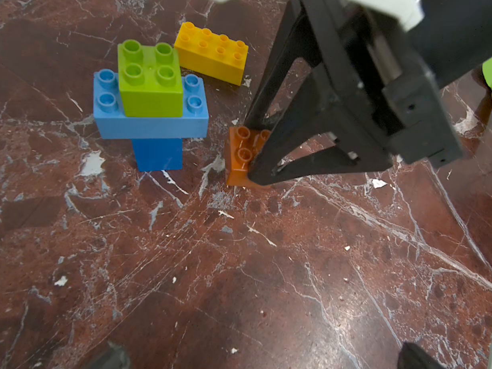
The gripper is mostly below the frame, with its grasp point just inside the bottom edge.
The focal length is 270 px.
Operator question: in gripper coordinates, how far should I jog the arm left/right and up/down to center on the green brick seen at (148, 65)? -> Left by 6.3 cm, up by 8.5 cm
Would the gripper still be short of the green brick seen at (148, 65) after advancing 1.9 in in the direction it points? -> Yep
